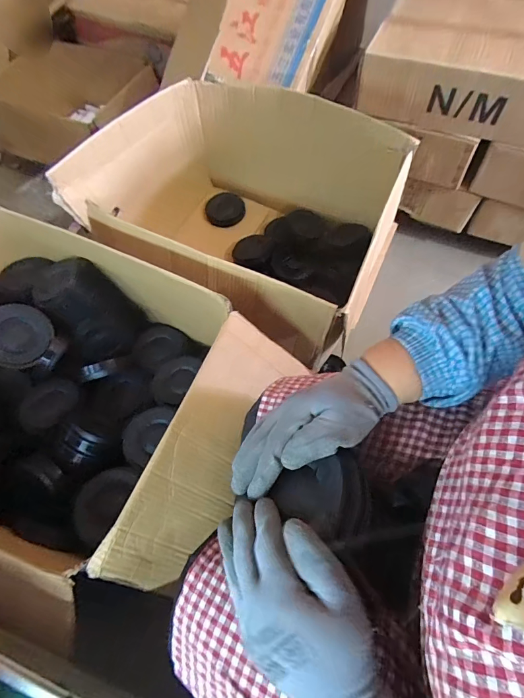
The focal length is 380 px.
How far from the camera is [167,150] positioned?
3.432ft

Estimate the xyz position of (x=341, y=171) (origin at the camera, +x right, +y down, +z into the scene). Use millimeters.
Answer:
(235, -526, 1112)

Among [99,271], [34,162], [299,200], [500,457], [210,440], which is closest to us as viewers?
[500,457]

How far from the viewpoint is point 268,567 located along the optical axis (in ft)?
0.860

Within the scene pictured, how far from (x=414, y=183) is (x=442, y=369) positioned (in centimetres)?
131.7

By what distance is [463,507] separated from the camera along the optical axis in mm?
243

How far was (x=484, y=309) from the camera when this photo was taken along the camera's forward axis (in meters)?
0.327

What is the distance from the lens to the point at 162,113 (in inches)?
37.14

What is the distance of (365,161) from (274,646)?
1.135m

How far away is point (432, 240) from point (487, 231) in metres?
0.204

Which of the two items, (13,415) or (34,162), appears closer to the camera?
(13,415)

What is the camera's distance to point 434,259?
1.576 metres

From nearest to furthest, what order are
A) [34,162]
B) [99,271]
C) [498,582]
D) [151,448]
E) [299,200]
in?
[498,582] < [151,448] < [99,271] < [299,200] < [34,162]

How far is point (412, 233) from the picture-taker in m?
1.601

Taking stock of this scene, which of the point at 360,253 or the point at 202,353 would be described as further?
the point at 360,253

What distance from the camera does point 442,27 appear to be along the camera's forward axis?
1.194m

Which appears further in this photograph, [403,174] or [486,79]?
[486,79]

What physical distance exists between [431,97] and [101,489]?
1.435 m

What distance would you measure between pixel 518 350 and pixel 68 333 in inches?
30.10

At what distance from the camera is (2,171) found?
72.80 inches

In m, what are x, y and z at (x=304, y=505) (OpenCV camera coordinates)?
(0.035, 0.129, 0.310)

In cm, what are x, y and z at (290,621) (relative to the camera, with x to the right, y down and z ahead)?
(1.8, 17.3, 23.9)

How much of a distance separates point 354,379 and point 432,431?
0.118m
